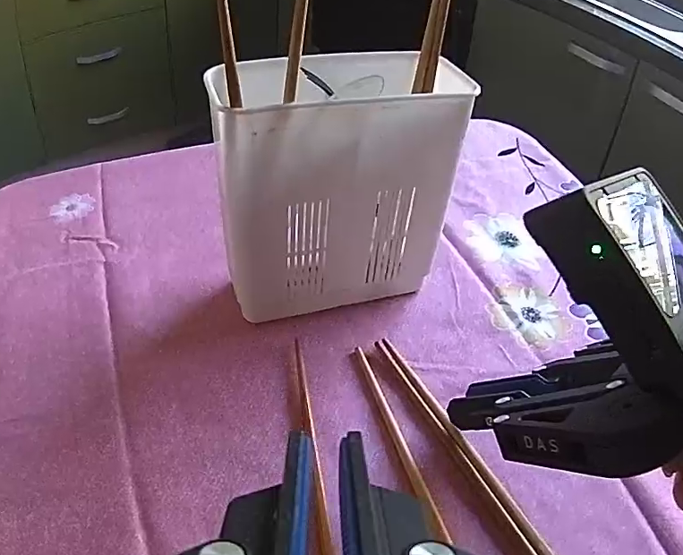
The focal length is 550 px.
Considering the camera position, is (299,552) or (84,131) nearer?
(299,552)

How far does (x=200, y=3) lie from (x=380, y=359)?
64.72 inches

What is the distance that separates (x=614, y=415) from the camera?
181 mm

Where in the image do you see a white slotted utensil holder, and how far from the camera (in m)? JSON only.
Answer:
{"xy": [341, 195], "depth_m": 0.307}

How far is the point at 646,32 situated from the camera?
2.653ft

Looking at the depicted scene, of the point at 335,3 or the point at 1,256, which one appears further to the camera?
the point at 335,3

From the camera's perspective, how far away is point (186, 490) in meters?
0.272

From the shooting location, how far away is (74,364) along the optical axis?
326mm

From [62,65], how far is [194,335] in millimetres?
1527

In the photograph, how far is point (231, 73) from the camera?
0.237m

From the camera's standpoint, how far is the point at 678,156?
81.4cm

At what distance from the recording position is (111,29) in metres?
1.487

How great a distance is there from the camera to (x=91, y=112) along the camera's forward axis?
64.42 inches

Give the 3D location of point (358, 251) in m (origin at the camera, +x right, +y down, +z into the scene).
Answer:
(0.011, -0.017, 0.343)

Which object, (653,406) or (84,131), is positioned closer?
(653,406)

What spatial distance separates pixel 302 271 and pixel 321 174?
0.237 ft

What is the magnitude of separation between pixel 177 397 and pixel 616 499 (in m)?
0.273

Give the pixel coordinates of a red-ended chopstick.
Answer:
[319, 517]

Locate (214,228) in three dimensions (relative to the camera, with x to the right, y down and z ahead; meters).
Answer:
(-0.102, -0.040, 0.433)
